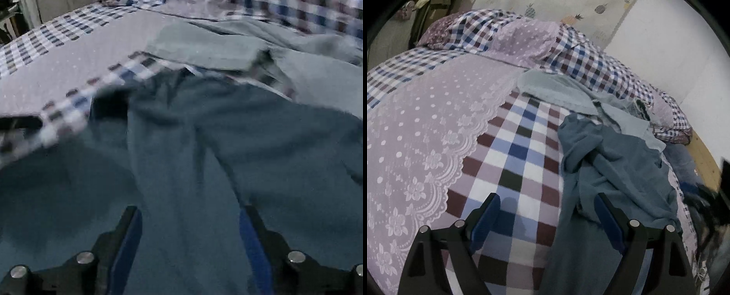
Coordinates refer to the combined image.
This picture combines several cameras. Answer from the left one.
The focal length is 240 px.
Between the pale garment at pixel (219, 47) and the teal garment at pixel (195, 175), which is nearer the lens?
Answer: the teal garment
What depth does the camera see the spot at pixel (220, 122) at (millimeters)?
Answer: 311 mm
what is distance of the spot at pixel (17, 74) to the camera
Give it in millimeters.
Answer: 485 mm
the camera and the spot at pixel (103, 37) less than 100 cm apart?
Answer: yes
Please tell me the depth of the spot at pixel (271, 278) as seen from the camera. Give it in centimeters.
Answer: 6.4 cm
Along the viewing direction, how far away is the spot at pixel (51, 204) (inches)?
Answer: 9.6 in
